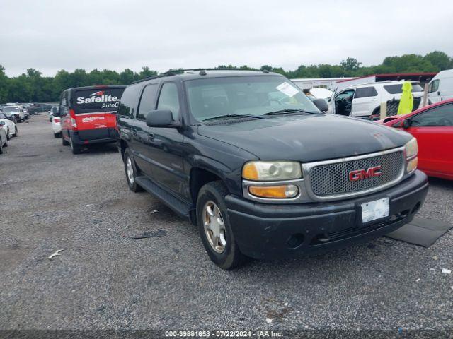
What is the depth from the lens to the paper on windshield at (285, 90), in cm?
443.4
